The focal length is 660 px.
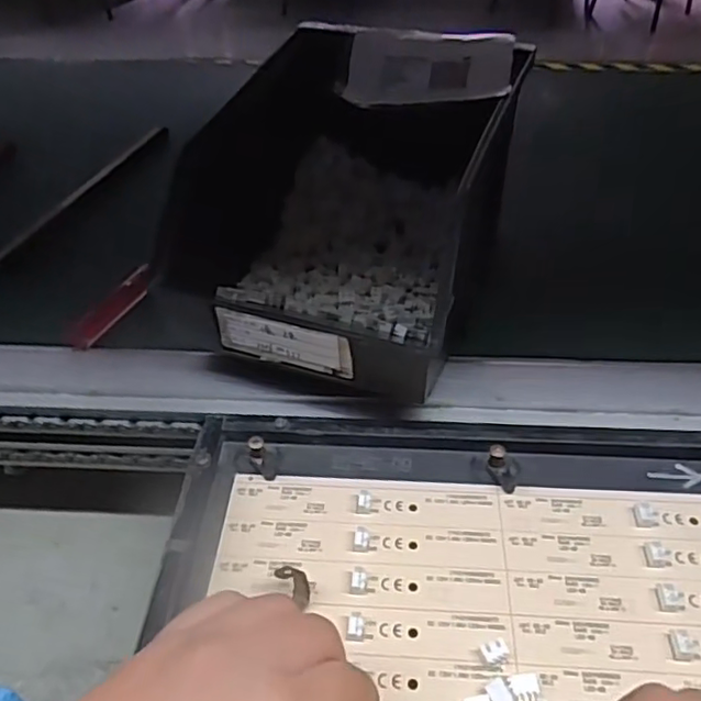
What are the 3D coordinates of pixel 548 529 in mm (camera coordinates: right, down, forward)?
(92, 83, 306)

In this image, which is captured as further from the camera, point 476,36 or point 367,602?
point 476,36

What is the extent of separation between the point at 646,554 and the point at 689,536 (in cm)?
2.4

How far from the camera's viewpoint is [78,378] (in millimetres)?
376

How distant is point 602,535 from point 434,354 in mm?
115

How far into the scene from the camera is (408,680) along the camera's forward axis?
259 millimetres

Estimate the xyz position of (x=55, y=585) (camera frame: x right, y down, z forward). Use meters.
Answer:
(-0.178, 0.142, 0.396)

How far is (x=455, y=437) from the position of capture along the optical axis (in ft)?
1.10

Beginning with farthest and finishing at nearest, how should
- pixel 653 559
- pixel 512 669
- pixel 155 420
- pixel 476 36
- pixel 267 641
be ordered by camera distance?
pixel 476 36
pixel 155 420
pixel 653 559
pixel 512 669
pixel 267 641

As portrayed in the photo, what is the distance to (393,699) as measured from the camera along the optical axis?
0.835 ft

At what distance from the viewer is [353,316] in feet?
1.30

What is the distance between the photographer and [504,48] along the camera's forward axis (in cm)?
39.8

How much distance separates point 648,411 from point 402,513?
0.482ft

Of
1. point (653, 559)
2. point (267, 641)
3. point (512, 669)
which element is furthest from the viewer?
point (653, 559)

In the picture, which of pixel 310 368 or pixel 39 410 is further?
pixel 39 410

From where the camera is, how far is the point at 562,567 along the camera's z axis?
292 millimetres

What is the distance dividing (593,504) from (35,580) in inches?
12.84

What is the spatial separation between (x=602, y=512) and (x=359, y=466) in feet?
0.39

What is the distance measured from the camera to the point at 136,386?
37.3cm

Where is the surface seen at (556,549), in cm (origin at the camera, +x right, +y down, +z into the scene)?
(9.4, 9.1, 29.9)

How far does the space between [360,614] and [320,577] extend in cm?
2.6

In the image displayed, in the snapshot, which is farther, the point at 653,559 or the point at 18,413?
the point at 18,413

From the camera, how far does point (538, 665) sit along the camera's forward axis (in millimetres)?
262
